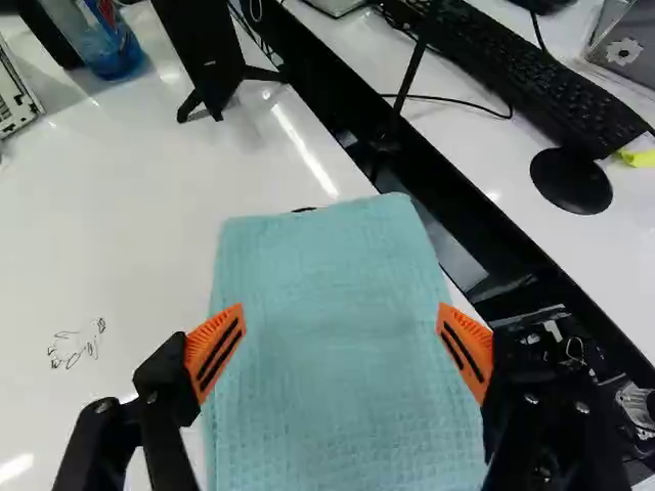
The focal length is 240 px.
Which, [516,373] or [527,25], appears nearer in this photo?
[516,373]

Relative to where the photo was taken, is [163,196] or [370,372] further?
[163,196]

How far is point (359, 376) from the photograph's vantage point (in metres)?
0.188

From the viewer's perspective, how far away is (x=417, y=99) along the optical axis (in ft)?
1.039

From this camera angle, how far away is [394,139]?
31.5 cm

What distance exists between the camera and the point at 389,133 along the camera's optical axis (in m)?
0.311

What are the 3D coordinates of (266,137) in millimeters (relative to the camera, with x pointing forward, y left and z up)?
(301, 87, 145)

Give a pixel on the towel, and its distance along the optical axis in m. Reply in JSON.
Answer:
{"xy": [333, 308], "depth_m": 0.206}

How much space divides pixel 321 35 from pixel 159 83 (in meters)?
0.250

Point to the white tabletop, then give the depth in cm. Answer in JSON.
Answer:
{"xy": [134, 257], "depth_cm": 24.1}

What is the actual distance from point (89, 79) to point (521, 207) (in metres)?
0.610

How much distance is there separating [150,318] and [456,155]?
0.355 meters

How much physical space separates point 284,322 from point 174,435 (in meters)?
0.115

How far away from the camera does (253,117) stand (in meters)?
0.315

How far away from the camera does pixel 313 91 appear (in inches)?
13.70

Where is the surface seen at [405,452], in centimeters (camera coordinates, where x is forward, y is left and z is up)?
(17.1, -4.8, -13.9)

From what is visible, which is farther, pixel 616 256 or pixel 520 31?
pixel 520 31

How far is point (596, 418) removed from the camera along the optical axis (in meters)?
0.092

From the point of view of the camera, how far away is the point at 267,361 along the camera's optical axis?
7.60 inches
